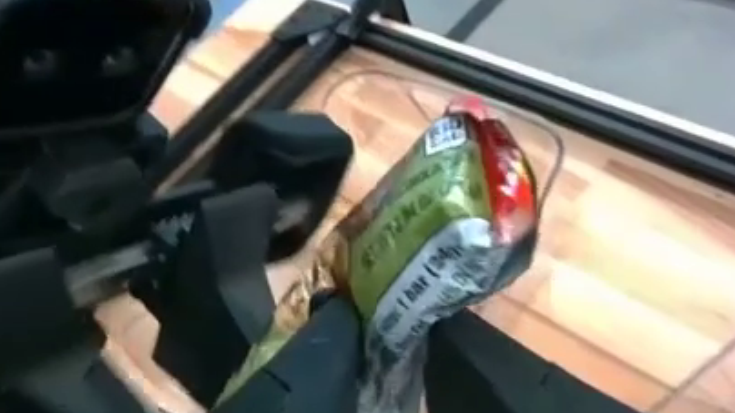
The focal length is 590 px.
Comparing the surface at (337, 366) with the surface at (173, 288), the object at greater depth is the surface at (173, 288).
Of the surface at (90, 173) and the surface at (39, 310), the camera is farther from the surface at (90, 173).
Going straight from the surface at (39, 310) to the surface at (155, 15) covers 6.7 cm.
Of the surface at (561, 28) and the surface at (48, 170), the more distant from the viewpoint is the surface at (561, 28).
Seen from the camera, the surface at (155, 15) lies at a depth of 13.0 cm.
